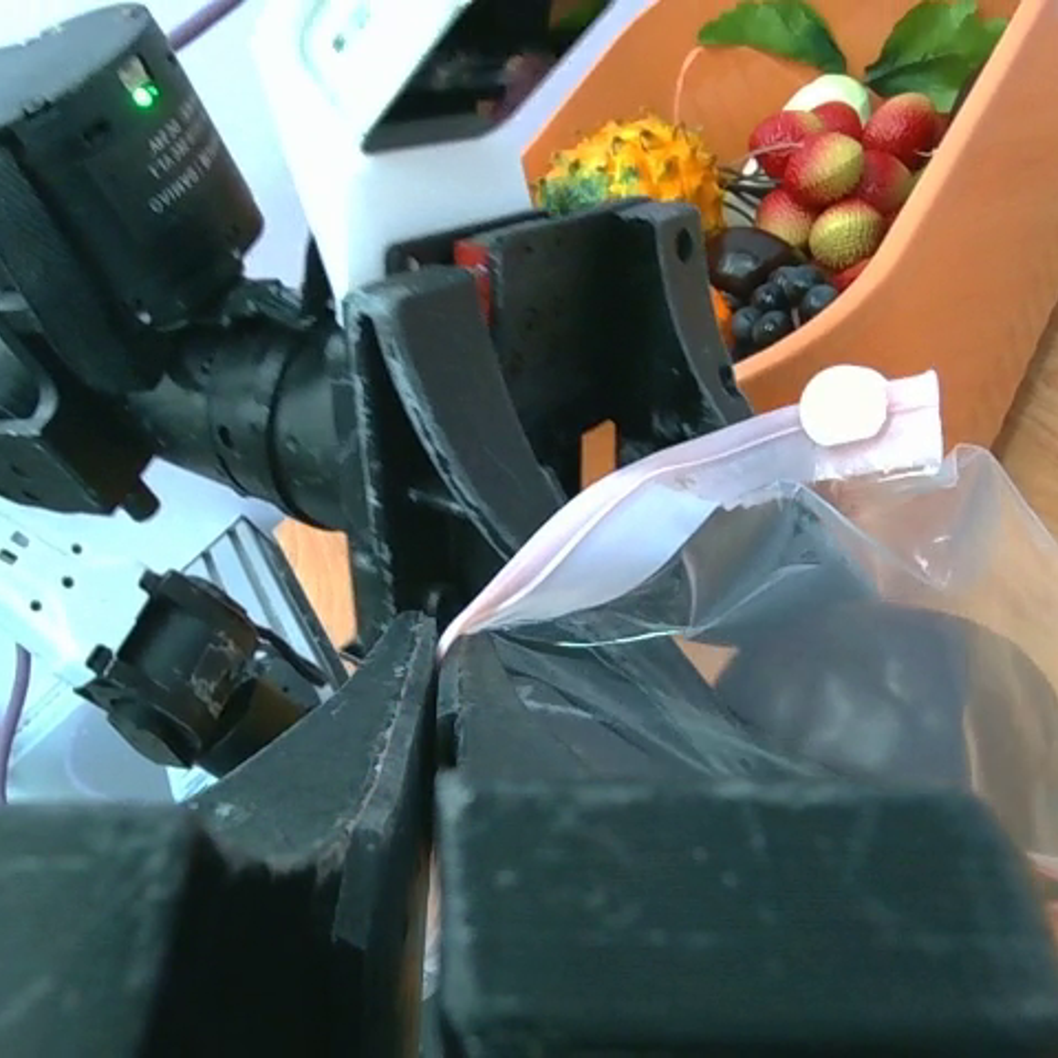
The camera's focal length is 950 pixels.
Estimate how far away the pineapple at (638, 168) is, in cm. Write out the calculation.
True size ≈ 8.9 cm
Edge pixels: (554, 157), (717, 179)
Size in the image = √((717 − 554)² + (179 − 157)²) = 164 px
Distance from the camera = focal length × true size ÷ size in the image = 950 × 8.9 ÷ 164 = 51.6 cm
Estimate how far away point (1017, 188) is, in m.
0.374
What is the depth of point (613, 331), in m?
0.214
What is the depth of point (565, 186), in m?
0.500
